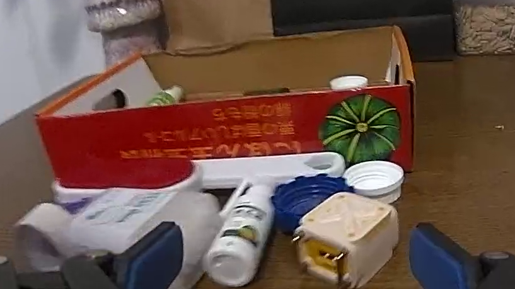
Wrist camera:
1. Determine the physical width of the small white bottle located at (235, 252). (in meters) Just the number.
0.026
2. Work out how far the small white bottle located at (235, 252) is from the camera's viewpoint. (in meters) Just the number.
0.244
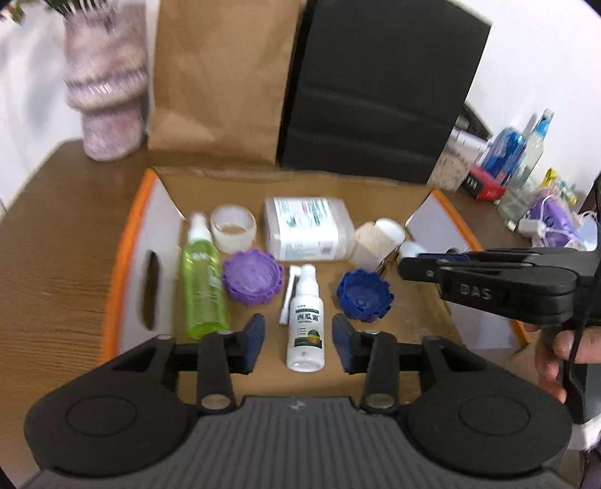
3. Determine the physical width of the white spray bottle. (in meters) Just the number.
0.027
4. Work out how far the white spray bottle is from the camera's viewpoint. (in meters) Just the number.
0.206
